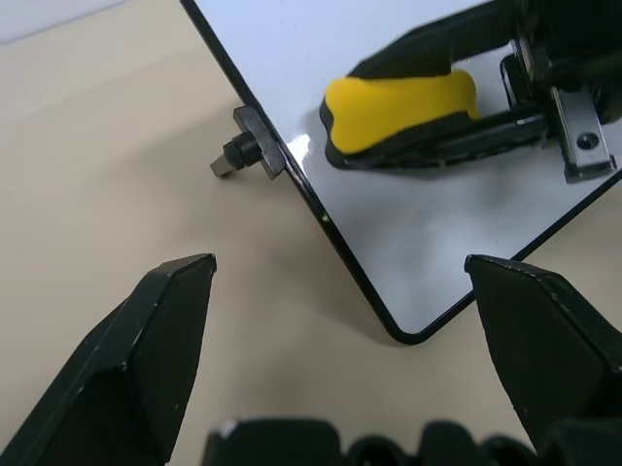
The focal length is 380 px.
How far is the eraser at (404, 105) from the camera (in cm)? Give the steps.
Real size ≈ 6.1 cm
Endpoints: (332, 118), (476, 94)
Size in pixels = √((476 - 332)² + (118 - 94)²) = 146 px
Distance from the camera = focal length × real size / size in pixels = 380 × 6.1 / 146 = 15.9 cm
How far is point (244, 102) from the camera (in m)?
0.146
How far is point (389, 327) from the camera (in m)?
0.155
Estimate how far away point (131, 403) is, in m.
0.060
